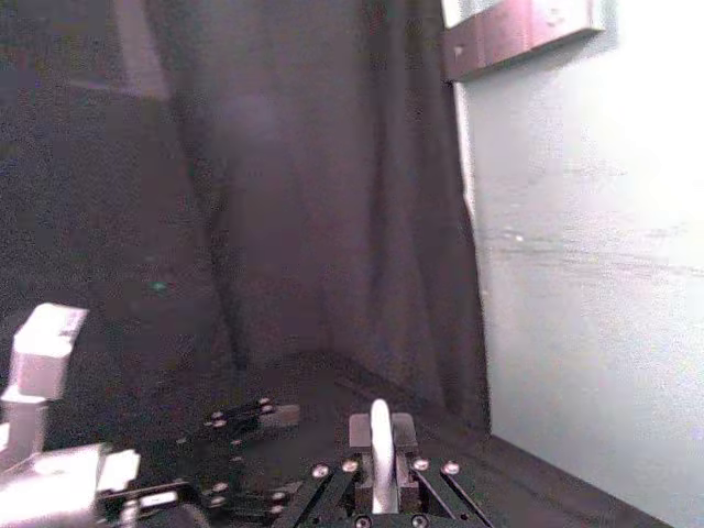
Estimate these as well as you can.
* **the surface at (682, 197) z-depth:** 0.556 m
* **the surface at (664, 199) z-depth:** 0.572 m
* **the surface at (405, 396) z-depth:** 0.631 m
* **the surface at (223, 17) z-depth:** 0.689 m
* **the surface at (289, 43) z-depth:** 0.730 m
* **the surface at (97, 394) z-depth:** 0.695 m
